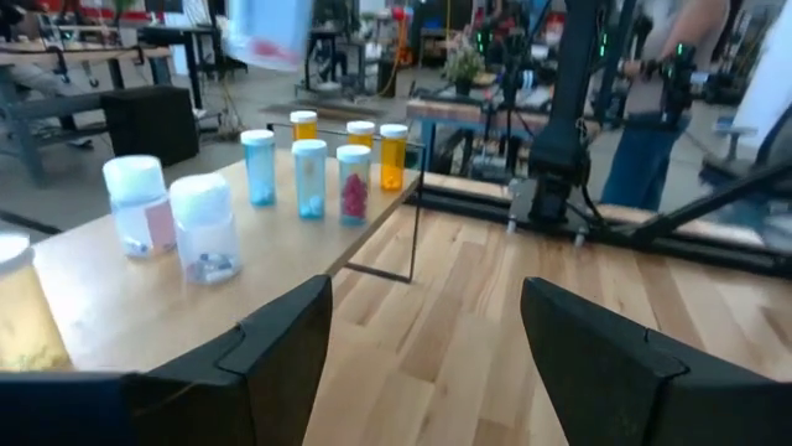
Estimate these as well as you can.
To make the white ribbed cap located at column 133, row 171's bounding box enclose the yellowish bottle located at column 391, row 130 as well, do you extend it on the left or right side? Right
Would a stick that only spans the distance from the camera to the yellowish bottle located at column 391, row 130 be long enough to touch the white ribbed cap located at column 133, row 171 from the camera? Yes
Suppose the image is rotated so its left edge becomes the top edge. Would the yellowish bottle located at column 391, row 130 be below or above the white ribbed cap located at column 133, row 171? Below
